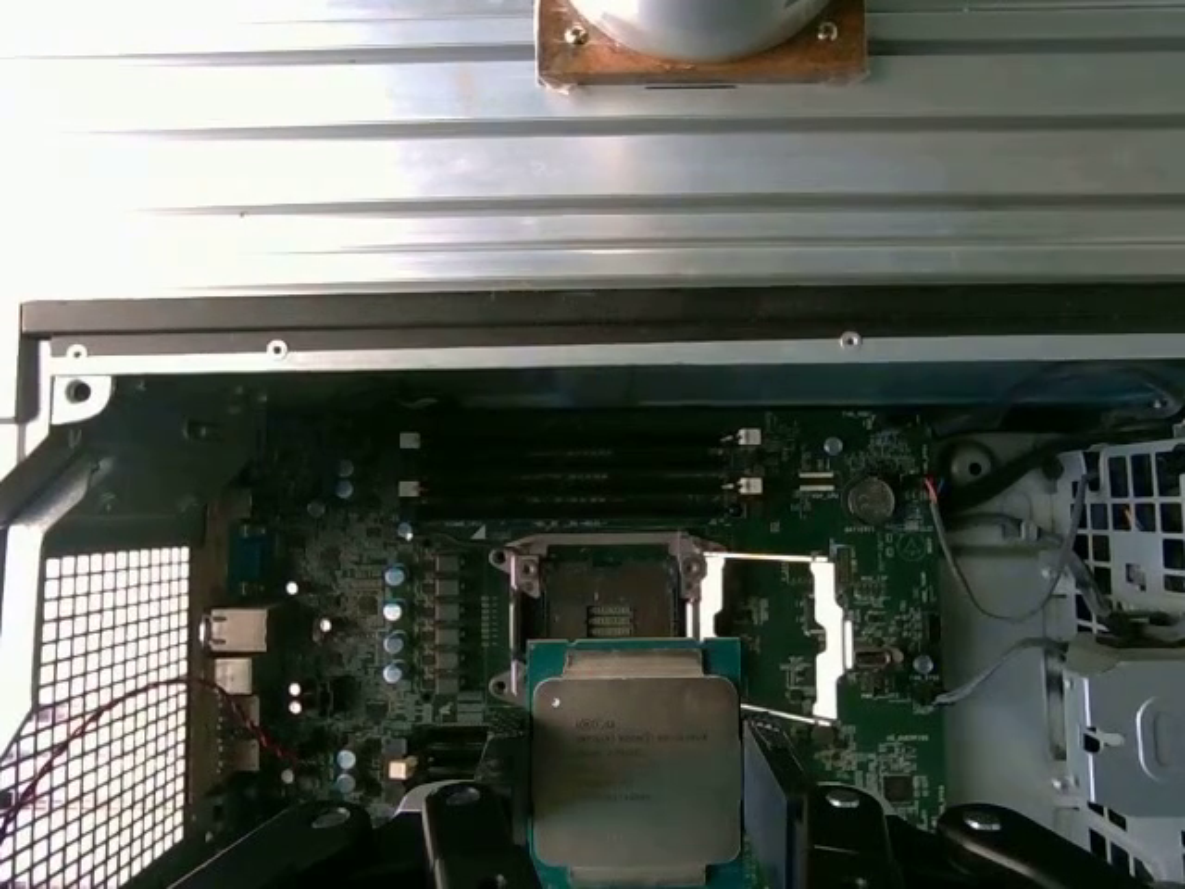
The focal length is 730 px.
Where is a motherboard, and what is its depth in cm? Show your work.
Pixel: (417, 545)
Edge pixels: (267, 608), (937, 619)
Apparent span = √((937 − 267)² + (619 − 608)²) = 670 px
Real span ≈ 28.0 cm
Distance = focal length × real span ÷ apparent span = 730 × 28.0 ÷ 670 = 30.5 cm
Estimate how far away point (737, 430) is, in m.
0.32
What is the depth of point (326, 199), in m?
0.35
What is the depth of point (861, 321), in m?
0.17
